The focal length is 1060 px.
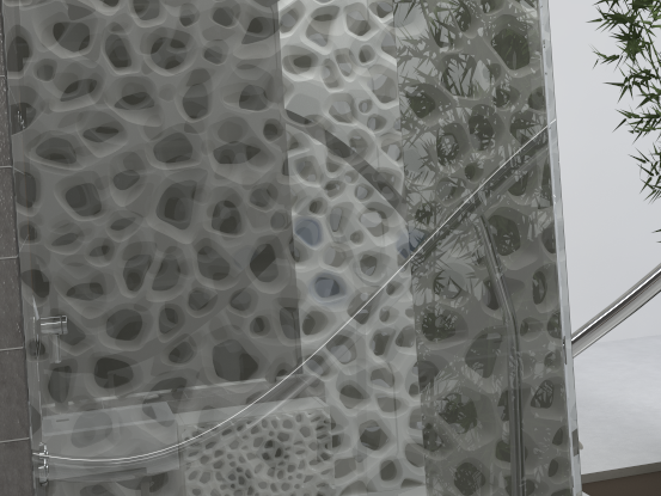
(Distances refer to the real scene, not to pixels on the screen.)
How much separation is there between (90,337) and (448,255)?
1.91 feet

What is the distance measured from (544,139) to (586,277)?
313 inches

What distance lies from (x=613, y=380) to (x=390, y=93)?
6.66 metres

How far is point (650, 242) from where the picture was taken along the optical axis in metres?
9.64

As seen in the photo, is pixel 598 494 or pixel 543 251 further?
pixel 598 494

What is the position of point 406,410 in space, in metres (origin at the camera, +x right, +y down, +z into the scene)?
(0.12, 0.26, 1.74)

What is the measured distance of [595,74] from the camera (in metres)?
9.41

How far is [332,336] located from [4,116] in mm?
605

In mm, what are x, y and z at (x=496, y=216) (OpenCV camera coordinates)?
(278, -52, 1766)

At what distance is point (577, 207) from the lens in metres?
9.43

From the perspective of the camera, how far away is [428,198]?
1.73 m

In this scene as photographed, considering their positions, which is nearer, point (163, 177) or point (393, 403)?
point (163, 177)

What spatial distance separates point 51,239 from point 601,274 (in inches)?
332

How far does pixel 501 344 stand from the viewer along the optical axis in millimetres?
1779

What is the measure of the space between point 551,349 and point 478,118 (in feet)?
1.35

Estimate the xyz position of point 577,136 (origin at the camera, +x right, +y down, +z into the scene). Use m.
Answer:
(2.22, -0.99, 9.39)

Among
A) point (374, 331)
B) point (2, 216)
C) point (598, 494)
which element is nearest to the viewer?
point (2, 216)

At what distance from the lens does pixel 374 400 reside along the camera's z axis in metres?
1.73

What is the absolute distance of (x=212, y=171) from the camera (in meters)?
1.64

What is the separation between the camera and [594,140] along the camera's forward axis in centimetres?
944

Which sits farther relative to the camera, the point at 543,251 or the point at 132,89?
the point at 543,251

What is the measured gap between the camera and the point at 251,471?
1.68m

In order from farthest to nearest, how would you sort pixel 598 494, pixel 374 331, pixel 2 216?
1. pixel 598 494
2. pixel 374 331
3. pixel 2 216
